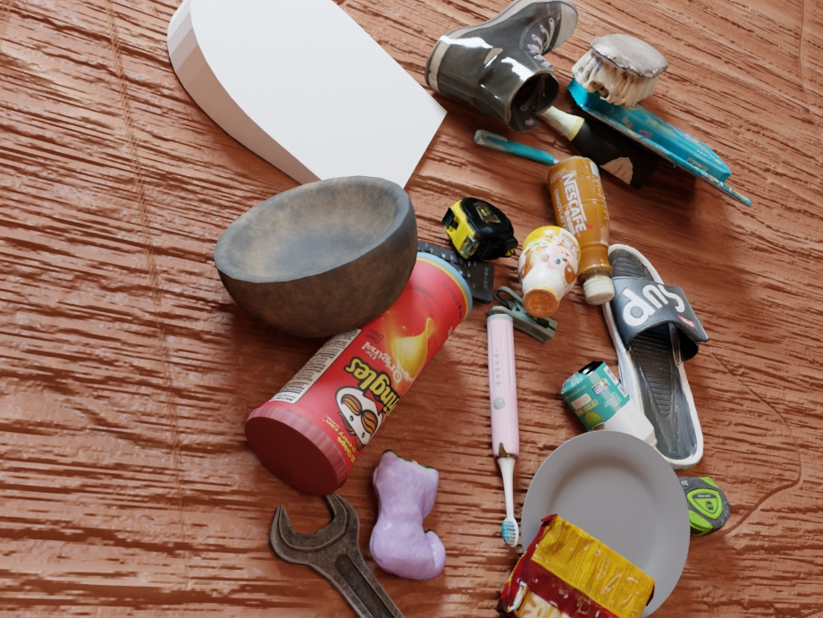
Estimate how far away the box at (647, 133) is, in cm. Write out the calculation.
Edges: (571, 94), (750, 201)
Real size across the view ~ 25.8 cm
Apparent size = sqrt((750 - 571)**2 + (201 - 94)**2) = 209 px
Focal length ~ 820 px
Depth = focal length * real size / apparent size = 820 * 25.8 / 209 = 101.2 cm
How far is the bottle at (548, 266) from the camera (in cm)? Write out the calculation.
Edges: (549, 225), (546, 317)
Real size across the view ~ 9.4 cm
Apparent size = sqrt((549 - 546)**2 + (317 - 225)**2) = 92 px
Depth = focal length * real size / apparent size = 820 * 9.4 / 92 = 83.8 cm
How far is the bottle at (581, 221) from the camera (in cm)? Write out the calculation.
Edges: (569, 157), (603, 303)
Real size across the view ~ 16.7 cm
Apparent size = sqrt((603 - 569)**2 + (303 - 157)**2) = 150 px
Depth = focal length * real size / apparent size = 820 * 16.7 / 150 = 91.3 cm
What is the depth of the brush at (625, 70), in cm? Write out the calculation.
Edges: (584, 54), (653, 92)
Real size across the view ~ 9.6 cm
Apparent size = sqrt((653 - 584)**2 + (92 - 54)**2) = 79 px
Depth = focal length * real size / apparent size = 820 * 9.6 / 79 = 99.6 cm
